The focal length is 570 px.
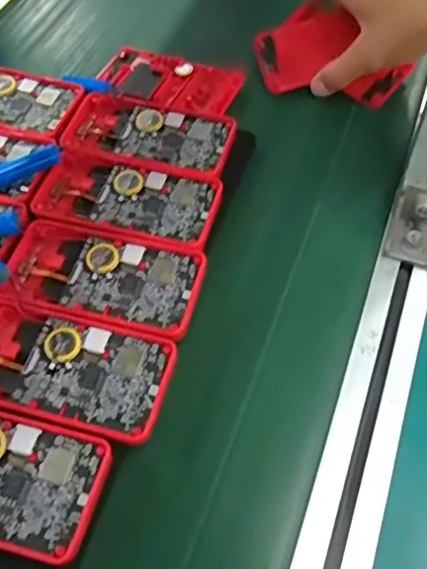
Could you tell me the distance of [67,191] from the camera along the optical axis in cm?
41.5

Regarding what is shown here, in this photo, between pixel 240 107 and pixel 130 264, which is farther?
pixel 240 107

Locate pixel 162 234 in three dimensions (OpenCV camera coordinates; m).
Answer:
(-0.034, -0.034, 0.389)

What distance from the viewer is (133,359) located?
0.343m

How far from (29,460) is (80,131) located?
0.248 metres

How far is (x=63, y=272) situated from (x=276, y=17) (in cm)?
32.9

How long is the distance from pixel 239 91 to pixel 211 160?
10.0 cm

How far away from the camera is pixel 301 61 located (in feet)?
1.567

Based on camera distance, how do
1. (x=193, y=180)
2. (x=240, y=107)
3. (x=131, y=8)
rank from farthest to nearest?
(x=131, y=8) > (x=240, y=107) > (x=193, y=180)

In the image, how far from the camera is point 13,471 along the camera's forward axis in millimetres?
314

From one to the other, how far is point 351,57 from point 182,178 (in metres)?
0.166

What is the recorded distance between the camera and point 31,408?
0.329 m

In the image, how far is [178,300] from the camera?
0.362 m

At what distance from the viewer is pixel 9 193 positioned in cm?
41.9

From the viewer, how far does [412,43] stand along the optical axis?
0.394 meters

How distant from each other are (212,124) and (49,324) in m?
0.196

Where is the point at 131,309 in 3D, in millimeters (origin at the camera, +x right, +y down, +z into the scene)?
(-50, 15, 361)

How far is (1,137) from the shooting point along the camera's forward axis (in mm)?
444

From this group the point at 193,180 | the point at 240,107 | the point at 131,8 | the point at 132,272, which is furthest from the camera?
the point at 131,8

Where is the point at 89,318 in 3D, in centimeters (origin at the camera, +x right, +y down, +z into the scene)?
(-7.4, 2.0, 35.3)

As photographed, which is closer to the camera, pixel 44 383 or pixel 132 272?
pixel 44 383

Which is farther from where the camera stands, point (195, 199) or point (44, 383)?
point (195, 199)

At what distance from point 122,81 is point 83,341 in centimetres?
25.7
